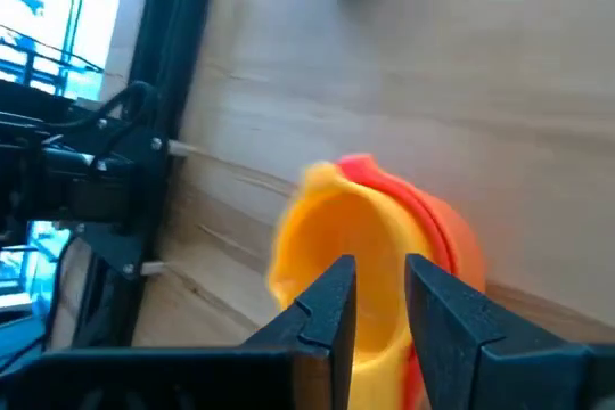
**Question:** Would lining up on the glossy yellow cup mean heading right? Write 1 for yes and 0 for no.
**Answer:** 0

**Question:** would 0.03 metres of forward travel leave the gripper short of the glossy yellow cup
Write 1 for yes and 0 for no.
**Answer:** 1

